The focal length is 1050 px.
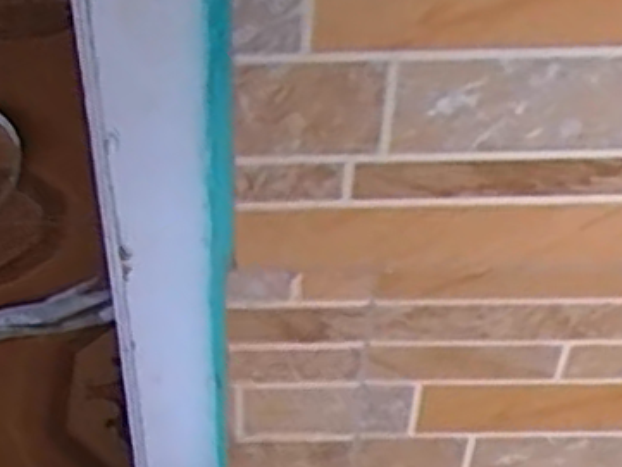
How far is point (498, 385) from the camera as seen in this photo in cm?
48.9

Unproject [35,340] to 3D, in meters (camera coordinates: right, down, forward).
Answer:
(-0.223, 0.086, 0.834)

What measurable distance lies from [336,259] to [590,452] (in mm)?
190

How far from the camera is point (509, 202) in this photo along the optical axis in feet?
1.36

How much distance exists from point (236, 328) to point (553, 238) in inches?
5.35

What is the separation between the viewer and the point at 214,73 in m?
0.38

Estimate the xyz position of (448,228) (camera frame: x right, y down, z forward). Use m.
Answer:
(0.054, -0.002, 0.422)

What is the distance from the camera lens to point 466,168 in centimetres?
40.1

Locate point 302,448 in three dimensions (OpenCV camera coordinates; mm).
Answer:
(-4, 105, 513)

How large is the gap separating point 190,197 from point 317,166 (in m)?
0.07

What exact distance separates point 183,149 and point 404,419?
0.18 metres

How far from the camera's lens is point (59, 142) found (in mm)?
972

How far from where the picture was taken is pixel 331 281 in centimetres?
43.7

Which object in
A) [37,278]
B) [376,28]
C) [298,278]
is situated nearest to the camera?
[376,28]

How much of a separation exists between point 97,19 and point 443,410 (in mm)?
252

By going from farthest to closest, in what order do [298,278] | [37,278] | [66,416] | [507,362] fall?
[37,278] > [66,416] > [507,362] > [298,278]

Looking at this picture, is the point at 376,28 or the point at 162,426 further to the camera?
the point at 162,426

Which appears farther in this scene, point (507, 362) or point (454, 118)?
point (507, 362)

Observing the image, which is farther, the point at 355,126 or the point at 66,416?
the point at 66,416

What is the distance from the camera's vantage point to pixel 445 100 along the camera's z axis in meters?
0.38

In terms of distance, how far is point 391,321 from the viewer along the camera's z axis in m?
0.46

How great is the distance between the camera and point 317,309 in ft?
1.47

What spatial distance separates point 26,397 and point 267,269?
419 millimetres
